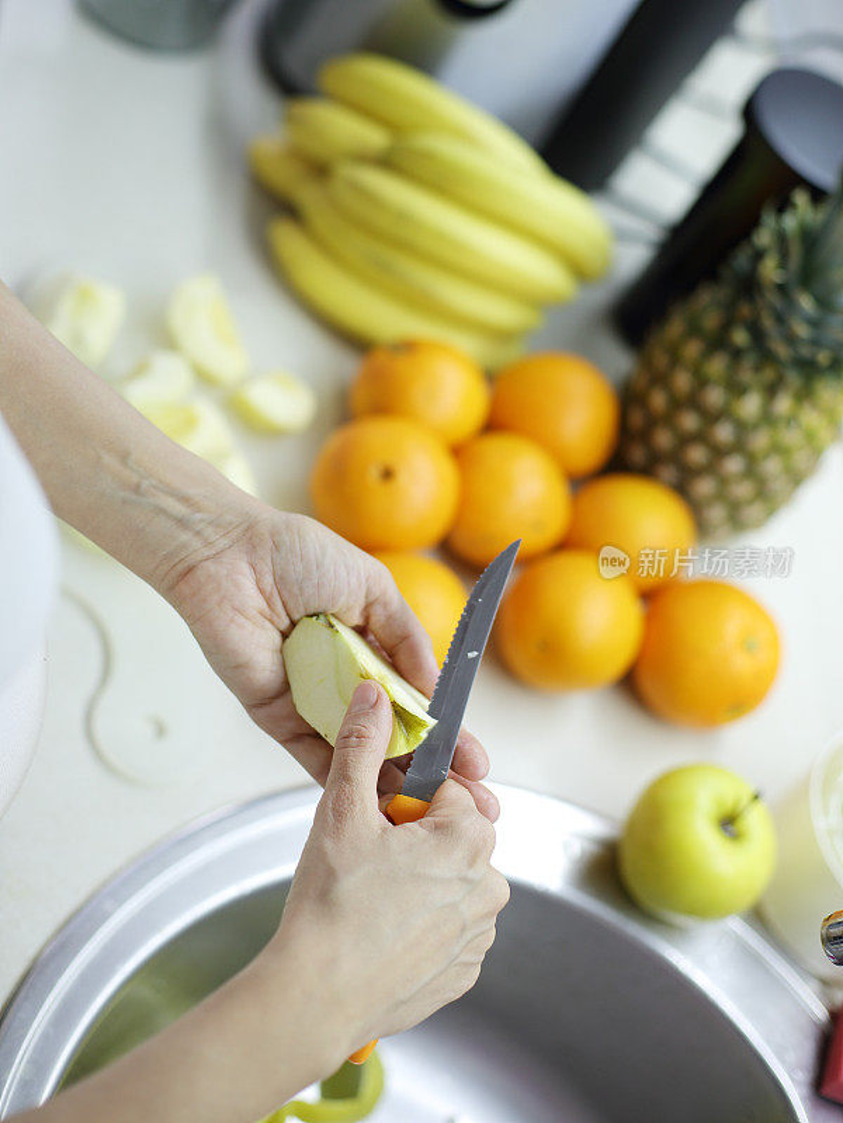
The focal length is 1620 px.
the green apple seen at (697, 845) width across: 0.07 m
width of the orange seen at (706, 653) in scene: 0.07 m
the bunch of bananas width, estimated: 0.15 m
